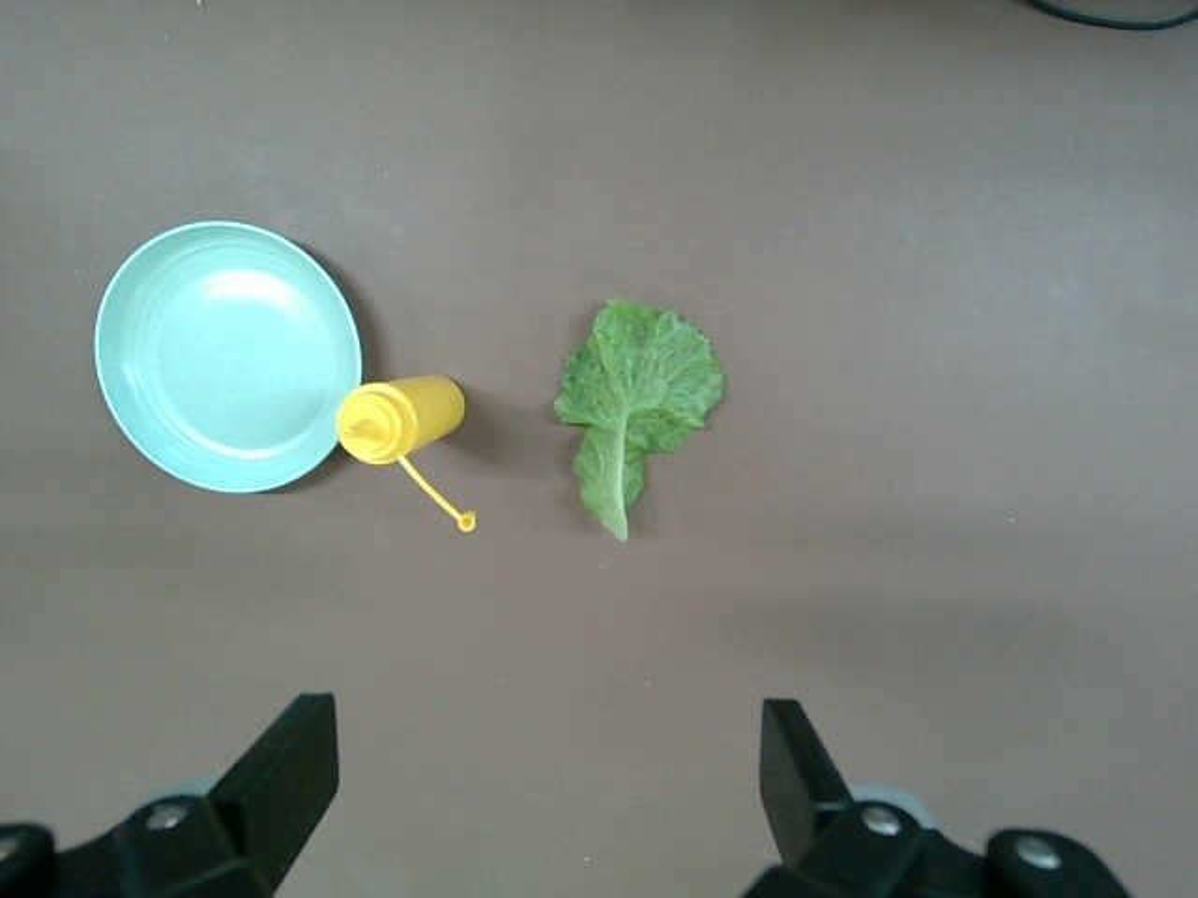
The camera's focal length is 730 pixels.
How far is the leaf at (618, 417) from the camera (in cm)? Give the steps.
True size ≈ 13.7 cm
Edge pixels: (579, 474), (684, 322)
Size in pixels = sqrt((684 - 579)^2 + (474 - 322)^2) = 185 px
Depth = focal length * true size / size in pixels = 730 * 13.7 / 185 = 54.1 cm
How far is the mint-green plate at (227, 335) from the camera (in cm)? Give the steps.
True size ≈ 19.8 cm
Edge pixels: (179, 477), (272, 234)
Size in pixels = sqrt((272 - 179)^2 + (477 - 234)^2) = 260 px
Depth = focal length * true size / size in pixels = 730 * 19.8 / 260 = 55.6 cm
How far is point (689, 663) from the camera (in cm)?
58.3
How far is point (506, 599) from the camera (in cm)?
57.9
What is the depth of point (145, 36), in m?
0.52
